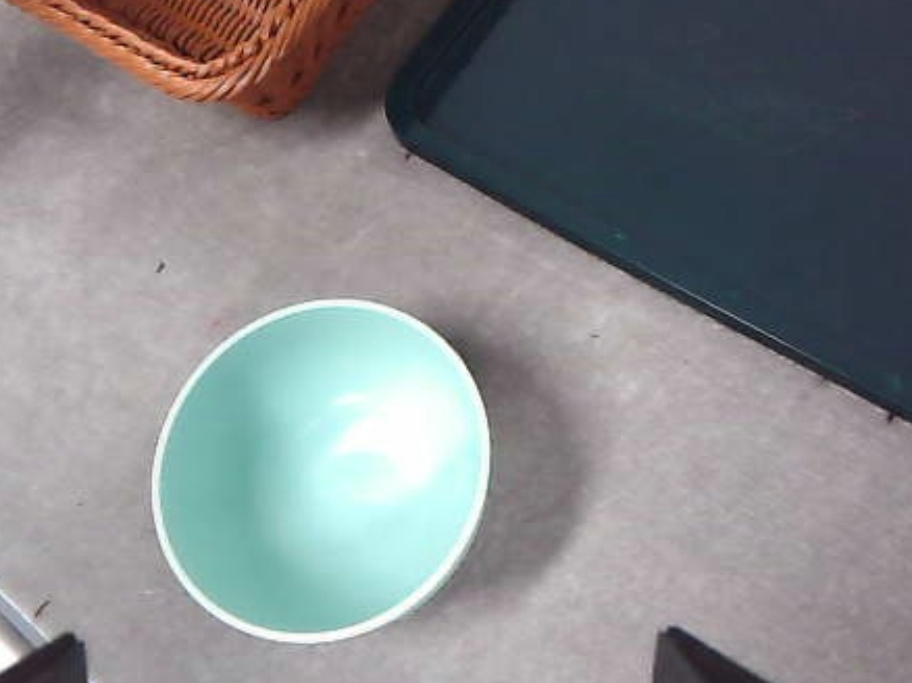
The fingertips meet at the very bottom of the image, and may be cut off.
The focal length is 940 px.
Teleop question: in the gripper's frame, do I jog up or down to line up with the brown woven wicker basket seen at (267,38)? up
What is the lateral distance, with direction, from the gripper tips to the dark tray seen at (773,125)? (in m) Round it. 0.15 right
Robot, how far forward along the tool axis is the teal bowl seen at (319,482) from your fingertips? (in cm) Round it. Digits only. 23
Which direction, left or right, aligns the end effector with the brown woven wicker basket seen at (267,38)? left
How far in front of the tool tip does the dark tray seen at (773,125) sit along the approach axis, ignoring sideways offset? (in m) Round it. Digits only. 0.27
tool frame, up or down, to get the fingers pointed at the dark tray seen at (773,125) up
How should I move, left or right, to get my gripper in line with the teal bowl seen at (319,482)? left
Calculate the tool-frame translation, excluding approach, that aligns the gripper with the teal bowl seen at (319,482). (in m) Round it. 0.02 left / 0.08 down
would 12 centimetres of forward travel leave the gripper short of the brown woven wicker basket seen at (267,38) yes
